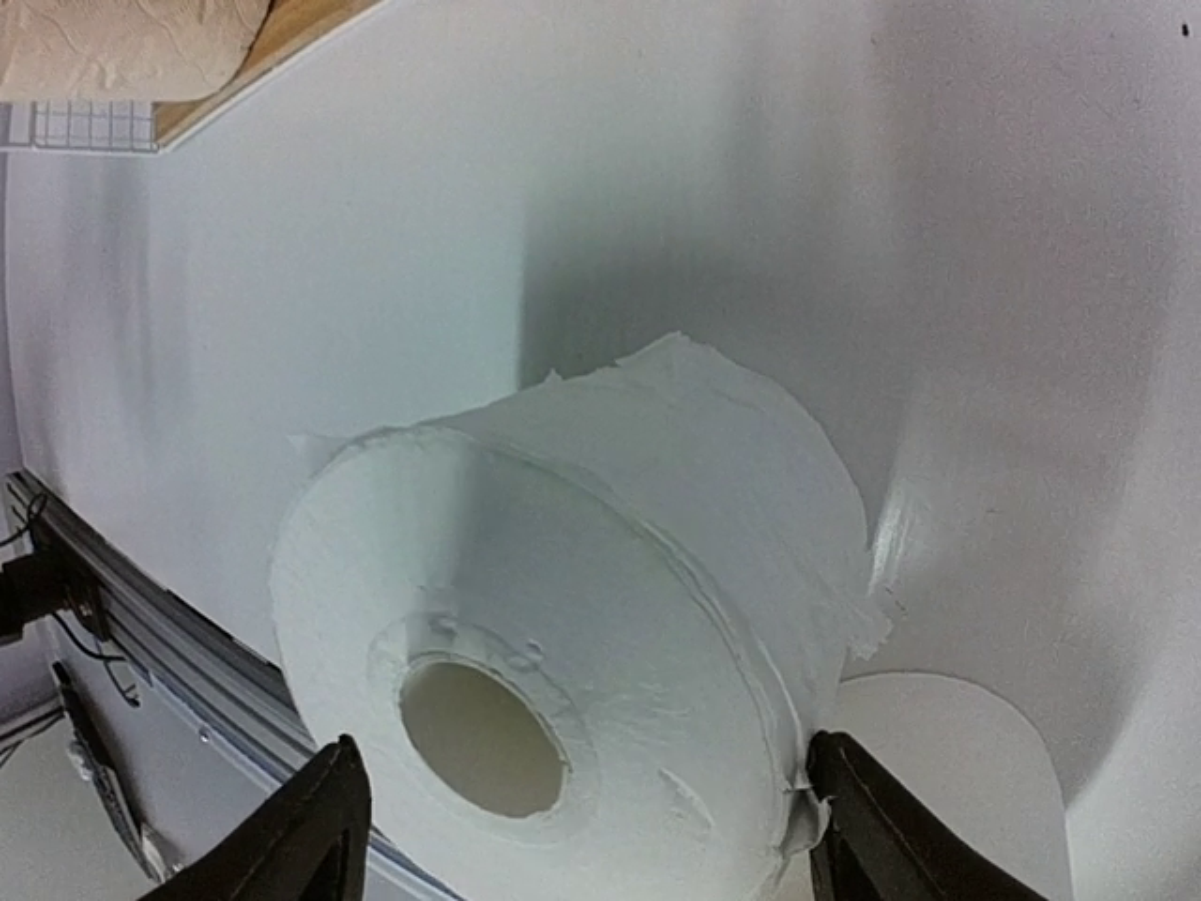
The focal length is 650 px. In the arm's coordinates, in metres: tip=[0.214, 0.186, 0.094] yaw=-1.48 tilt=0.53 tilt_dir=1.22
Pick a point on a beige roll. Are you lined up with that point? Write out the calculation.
Beige roll: pixel (156, 66)
Where the gripper would land: (583, 780)
Gap right in the picture ~ -0.209 m
Gap up in the picture ~ 0.177 m
Picture right, in the arm's axes = (cos(yaw), sin(yaw)) = (cos(-1.48), sin(-1.48)) = (0.091, -0.996)
Picture up, in the arm's axes = (-sin(yaw), cos(yaw)) = (0.996, 0.091)
Move = gap right * picture right + gap up * picture up = -0.209 * (0.091, -0.996) + 0.177 * (0.996, 0.091) = (0.157, 0.224) m
Target = tip + move = (0.214, 0.186) + (0.157, 0.224) = (0.371, 0.410) m
Distance to move = sqrt(0.157**2 + 0.224**2) = 0.274 m
Lined up (within 0.02 m)? 0.274 >= 0.02, so no
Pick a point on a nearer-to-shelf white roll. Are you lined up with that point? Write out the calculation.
Nearer-to-shelf white roll: pixel (573, 601)
Where the gripper would land: (583, 780)
Gap right in the picture ~ 0.001 m
Gap up in the picture ~ 0.034 m
Picture right, in the arm's axes = (cos(yaw), sin(yaw)) = (cos(-1.48), sin(-1.48)) = (0.091, -0.996)
Picture up, in the arm's axes = (-sin(yaw), cos(yaw)) = (0.996, 0.091)
Move = gap right * picture right + gap up * picture up = 0.001 * (0.091, -0.996) + 0.034 * (0.996, 0.091) = (0.034, 0.002) m
Target = tip + move = (0.214, 0.186) + (0.034, 0.002) = (0.248, 0.188) m
Distance to move = sqrt(0.034**2 + 0.002**2) = 0.034 m
Lined up (within 0.02 m)? 0.034 >= 0.02, so no
